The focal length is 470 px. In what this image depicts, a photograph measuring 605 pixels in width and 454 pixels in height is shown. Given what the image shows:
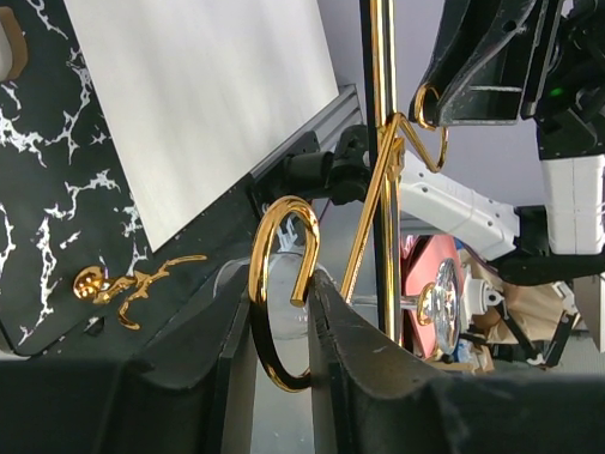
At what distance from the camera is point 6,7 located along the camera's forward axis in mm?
297

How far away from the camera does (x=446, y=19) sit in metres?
0.325

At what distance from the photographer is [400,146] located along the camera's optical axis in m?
0.202

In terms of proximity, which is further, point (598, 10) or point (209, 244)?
point (209, 244)

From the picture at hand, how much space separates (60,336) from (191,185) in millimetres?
198

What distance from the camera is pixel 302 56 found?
70.2 cm

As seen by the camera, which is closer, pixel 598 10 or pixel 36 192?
pixel 36 192

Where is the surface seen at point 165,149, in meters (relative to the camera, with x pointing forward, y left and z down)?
(0.449, 0.133, -0.076)

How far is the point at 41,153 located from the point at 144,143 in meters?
0.116

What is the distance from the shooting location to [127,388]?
3.4 cm

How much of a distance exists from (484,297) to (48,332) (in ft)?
4.382

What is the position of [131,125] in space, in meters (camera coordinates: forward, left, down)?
(0.410, 0.154, -0.091)

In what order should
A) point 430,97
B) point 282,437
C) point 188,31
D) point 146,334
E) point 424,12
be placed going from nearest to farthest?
point 430,97 < point 146,334 < point 188,31 < point 282,437 < point 424,12

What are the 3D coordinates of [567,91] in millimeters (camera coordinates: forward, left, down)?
(398, -221, -113)

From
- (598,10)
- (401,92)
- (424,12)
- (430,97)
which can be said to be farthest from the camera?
(401,92)

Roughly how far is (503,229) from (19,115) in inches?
21.33

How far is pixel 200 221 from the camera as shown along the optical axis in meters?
0.492

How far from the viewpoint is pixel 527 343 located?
4.318 ft

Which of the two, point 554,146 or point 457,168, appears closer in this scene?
point 554,146

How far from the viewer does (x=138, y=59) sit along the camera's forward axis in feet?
1.372

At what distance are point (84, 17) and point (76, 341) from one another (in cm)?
26.2

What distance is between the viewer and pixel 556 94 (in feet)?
1.319

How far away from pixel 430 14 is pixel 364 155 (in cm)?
34.8
